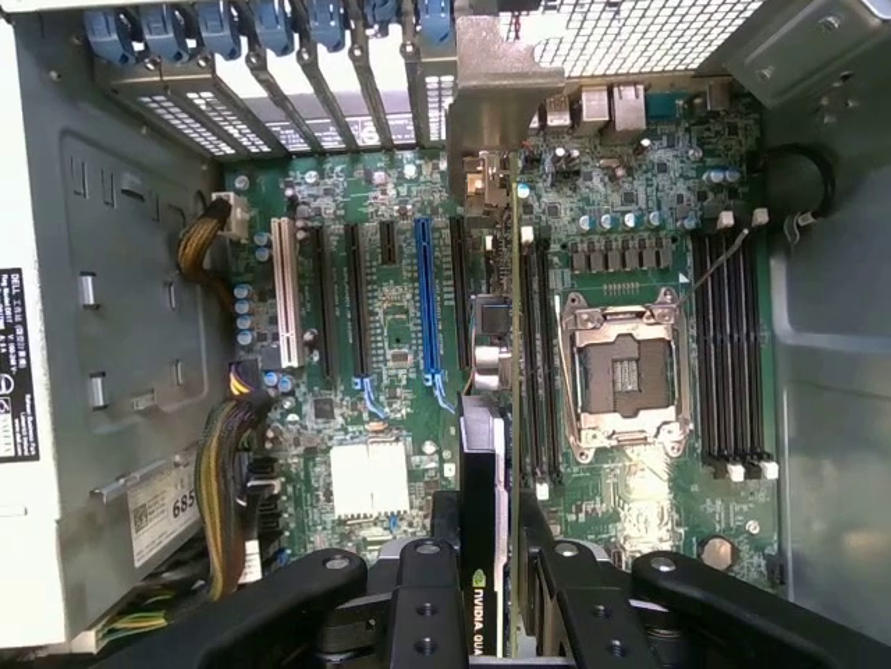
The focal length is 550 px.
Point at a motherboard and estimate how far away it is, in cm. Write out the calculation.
Position in the image: (354, 317)
Edges: (236, 357), (770, 338)
Size in the image = √((770 − 236)² + (357 − 338)²) = 534 px
Real size ≈ 31.9 cm
Depth = focal length × real size ÷ size in the image = 550 × 31.9 ÷ 534 = 32.9 cm
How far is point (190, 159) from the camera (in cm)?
29.6
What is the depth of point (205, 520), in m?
0.252
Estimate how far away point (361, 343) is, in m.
0.326
